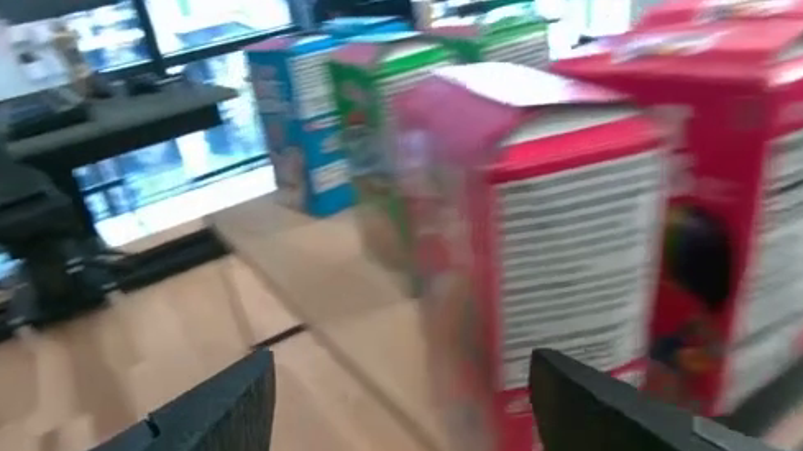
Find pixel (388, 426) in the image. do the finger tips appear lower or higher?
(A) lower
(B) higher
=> (B)
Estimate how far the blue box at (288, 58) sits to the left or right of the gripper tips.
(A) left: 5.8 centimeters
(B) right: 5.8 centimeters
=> (A)
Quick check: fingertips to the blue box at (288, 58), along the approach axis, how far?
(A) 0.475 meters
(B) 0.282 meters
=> (B)
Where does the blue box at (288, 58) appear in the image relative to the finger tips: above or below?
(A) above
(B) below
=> (A)
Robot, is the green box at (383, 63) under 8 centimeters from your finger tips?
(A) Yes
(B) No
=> (B)
